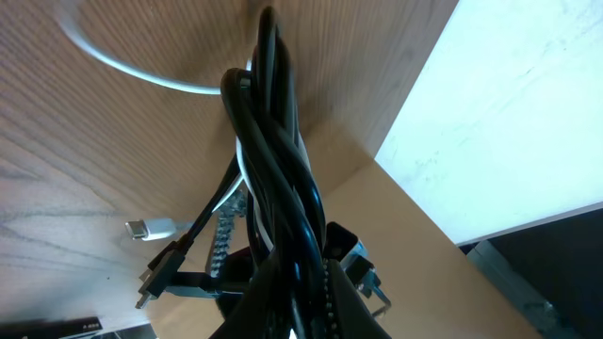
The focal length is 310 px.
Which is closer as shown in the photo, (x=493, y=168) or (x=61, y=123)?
(x=61, y=123)

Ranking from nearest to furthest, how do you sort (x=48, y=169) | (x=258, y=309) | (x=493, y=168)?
(x=258, y=309)
(x=48, y=169)
(x=493, y=168)

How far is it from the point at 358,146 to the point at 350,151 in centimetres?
3.0

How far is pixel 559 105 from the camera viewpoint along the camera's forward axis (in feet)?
1.428

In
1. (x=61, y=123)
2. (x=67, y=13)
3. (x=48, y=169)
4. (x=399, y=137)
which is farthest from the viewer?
(x=399, y=137)

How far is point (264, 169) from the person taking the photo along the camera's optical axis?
0.248 ft

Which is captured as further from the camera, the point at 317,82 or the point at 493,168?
the point at 493,168

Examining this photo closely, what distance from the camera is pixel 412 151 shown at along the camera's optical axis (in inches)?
32.05

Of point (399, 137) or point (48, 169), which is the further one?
point (399, 137)

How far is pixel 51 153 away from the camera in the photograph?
210 mm

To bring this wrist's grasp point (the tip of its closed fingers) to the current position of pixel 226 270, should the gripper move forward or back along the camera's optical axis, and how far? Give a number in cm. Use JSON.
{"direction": "forward", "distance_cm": 14.9}

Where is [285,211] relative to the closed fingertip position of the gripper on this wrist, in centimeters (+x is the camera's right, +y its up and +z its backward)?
(-0.4, 2.4, 2.0)

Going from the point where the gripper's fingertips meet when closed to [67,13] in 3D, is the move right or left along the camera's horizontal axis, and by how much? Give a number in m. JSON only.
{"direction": "left", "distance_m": 0.118}

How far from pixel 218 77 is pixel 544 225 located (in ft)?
2.324

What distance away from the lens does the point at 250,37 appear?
243 mm

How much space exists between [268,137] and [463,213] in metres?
0.855

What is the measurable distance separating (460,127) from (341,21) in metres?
0.431

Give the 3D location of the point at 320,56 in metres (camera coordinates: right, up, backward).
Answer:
(0.018, 0.123, -0.330)

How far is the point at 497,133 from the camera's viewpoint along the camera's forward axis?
1.827ft

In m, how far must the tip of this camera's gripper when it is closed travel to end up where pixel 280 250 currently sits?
0.024

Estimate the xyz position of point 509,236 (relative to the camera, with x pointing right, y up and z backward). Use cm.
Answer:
(51.5, -16.8, -76.0)

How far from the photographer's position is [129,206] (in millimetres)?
322

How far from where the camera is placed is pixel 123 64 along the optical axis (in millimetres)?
190

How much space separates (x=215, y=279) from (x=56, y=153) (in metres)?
0.145

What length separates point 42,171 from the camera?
217 millimetres

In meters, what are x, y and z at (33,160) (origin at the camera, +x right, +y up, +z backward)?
(-0.183, 0.006, -0.205)

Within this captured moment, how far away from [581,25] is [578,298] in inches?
27.63
